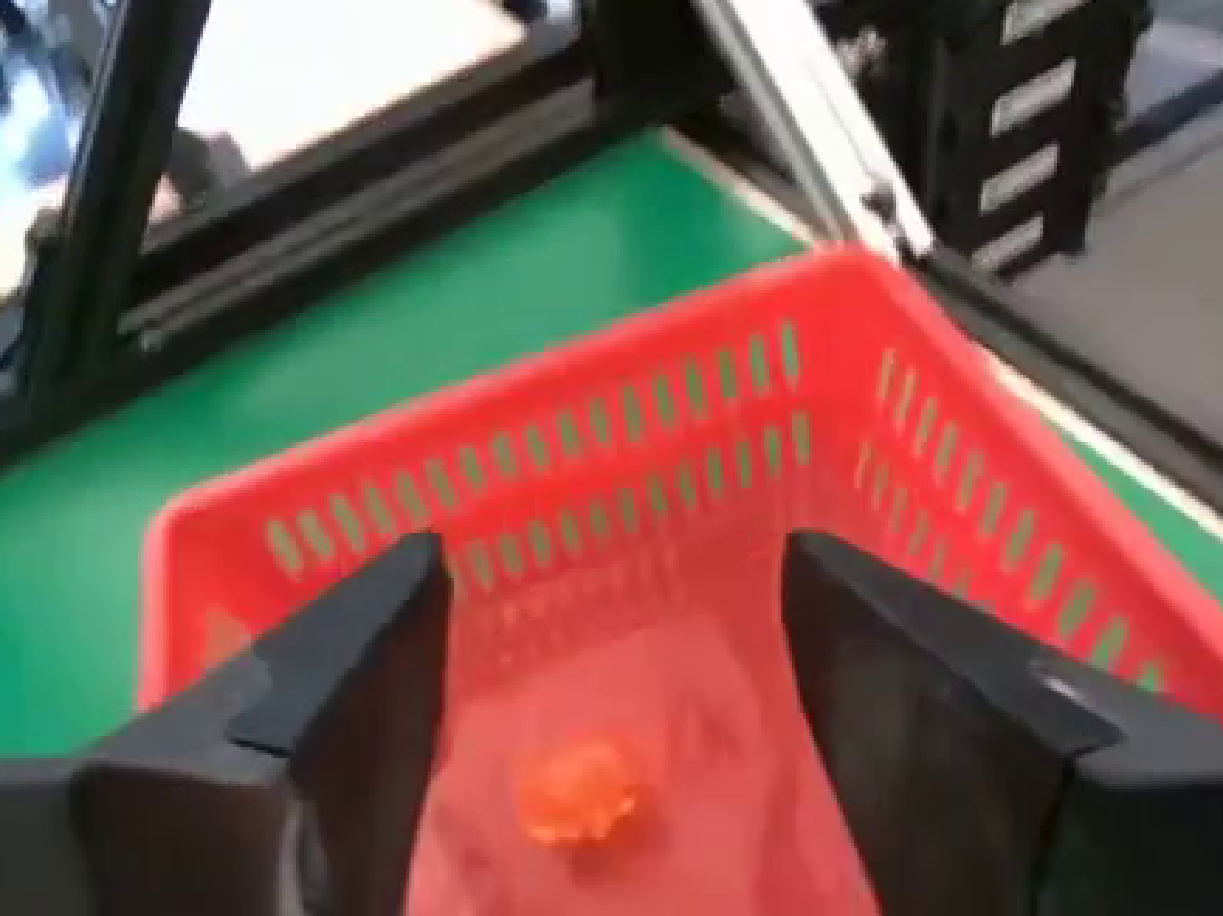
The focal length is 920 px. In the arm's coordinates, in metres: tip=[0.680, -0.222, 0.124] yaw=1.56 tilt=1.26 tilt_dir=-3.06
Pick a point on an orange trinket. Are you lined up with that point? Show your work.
Orange trinket: pixel (579, 796)
Going straight down, the gripper lands at: (709, 866)
Error right in the image ≈ -0.020 m
Error up in the image ≈ 0.012 m
Image right, in the arm's axes = (cos(yaw), sin(yaw)) = (cos(1.56), sin(1.56)) = (0.011, 1.000)
Image up, in the arm's axes = (-sin(yaw), cos(yaw)) = (-1.000, 0.011)
Move = error right × image right + error up × image up = -0.020 × (0.011, 1.000) + 0.012 × (-1.000, 0.011) = (-0.012, -0.020) m
New position = tip + move = (0.680, -0.222) + (-0.012, -0.020) = (0.668, -0.242) m
Distance to move = √((-0.012)² + (-0.020)²) = 0.023 m
Lined up (within 0.02 m)? 0.023 ≥ 0.02, so no
